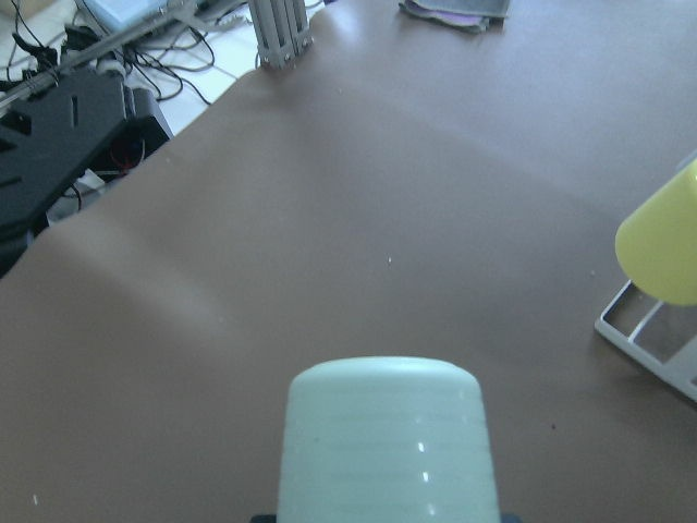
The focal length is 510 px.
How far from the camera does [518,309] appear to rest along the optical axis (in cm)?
42.0

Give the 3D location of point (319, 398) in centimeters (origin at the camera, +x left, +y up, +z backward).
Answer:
(0.8, -3.4, -13.0)

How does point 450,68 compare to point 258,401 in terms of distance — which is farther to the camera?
point 450,68

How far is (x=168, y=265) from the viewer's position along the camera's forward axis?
465 millimetres

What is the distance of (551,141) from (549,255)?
5.24 inches

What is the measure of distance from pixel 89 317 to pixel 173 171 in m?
0.167

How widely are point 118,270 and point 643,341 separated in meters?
0.448

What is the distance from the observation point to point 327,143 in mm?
523

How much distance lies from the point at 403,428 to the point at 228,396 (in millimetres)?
309

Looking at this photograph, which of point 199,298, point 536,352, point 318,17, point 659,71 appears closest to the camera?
point 536,352

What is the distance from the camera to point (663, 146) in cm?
49.2

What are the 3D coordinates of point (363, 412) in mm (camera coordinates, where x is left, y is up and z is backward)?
(-3, -36, -122)

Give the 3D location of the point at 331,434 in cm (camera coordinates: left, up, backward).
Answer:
(0.4, -4.1, -12.3)

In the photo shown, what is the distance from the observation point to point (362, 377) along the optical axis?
127 mm

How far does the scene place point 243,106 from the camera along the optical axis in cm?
55.6

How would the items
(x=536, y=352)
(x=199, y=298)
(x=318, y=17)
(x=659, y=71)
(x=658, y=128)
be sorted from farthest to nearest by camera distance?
1. (x=318, y=17)
2. (x=659, y=71)
3. (x=658, y=128)
4. (x=199, y=298)
5. (x=536, y=352)

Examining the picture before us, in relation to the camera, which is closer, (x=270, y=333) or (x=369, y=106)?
(x=270, y=333)

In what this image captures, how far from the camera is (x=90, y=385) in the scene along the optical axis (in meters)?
0.414

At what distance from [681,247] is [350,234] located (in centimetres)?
26.0

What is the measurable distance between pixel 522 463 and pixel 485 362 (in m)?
0.077

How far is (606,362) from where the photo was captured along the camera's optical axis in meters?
0.393

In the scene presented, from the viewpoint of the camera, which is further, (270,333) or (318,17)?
(318,17)

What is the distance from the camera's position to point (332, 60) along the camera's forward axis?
58.3 cm
